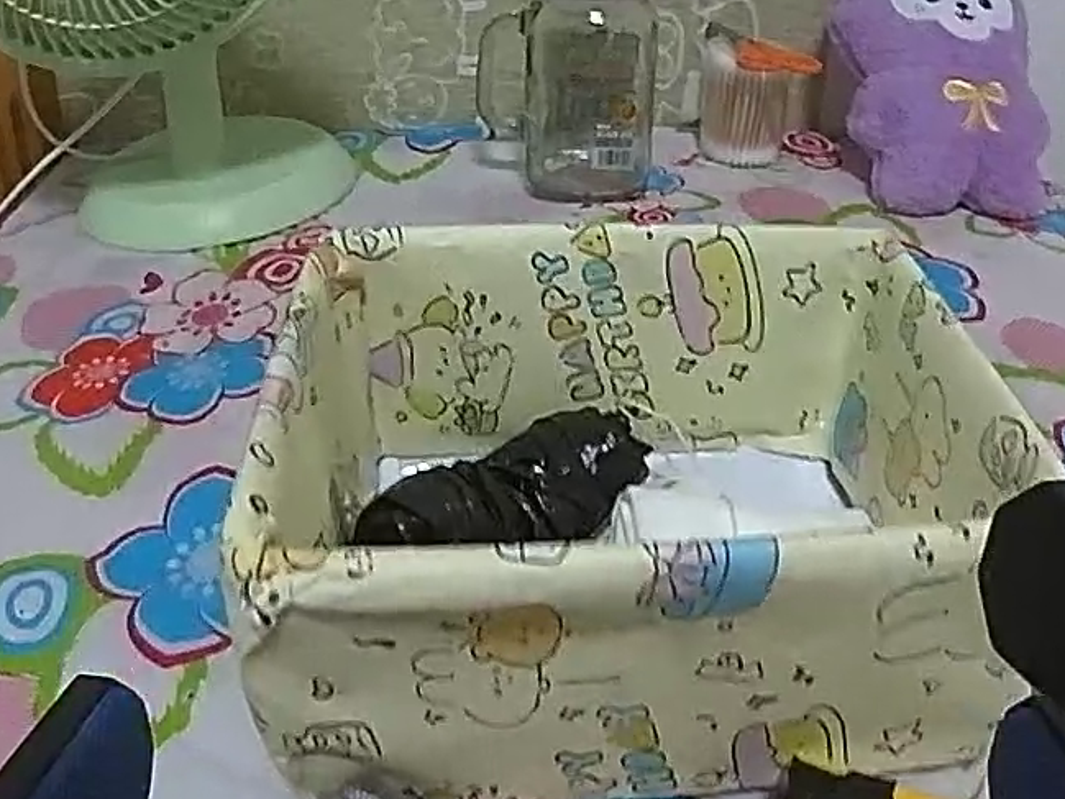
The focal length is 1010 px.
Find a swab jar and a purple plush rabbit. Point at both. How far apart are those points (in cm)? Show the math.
Swab jar: pixel (745, 95), depth ≈ 61.0 cm
Purple plush rabbit: pixel (942, 71), depth ≈ 56.2 cm
Gap across the image ≈ 11.6 cm
Depth gap = 61.0 - 56.2 = 4.8 cm
Total distance = √(gap across the image² + depth gap²) = √(11.6² + 4.8²) = 12.6 cm
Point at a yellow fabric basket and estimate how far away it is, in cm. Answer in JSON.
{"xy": [635, 663], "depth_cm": 21.7}
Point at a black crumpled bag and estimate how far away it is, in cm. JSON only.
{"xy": [506, 496], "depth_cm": 29.9}
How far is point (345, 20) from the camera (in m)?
0.647
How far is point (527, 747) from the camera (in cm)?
23.2
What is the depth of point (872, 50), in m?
0.587
